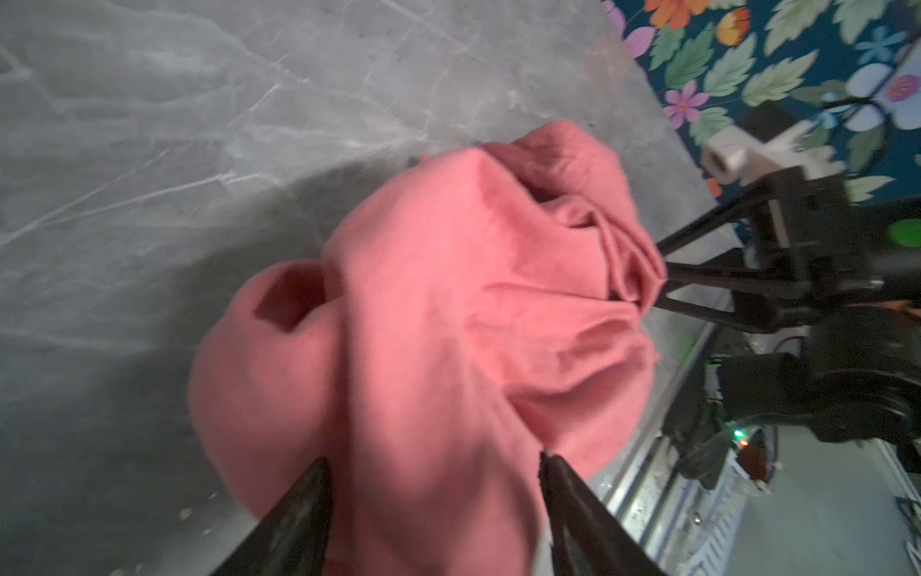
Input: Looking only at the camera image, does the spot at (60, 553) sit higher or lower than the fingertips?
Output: The spot at (60, 553) is lower in the camera image.
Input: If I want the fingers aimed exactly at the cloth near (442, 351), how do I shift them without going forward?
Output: 0.001 metres to the right and 0.019 metres up, roughly.
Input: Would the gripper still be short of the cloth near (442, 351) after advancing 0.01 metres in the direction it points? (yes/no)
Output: Yes
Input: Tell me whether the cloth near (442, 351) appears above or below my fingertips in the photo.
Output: In the photo, the cloth near (442, 351) is above the fingertips.
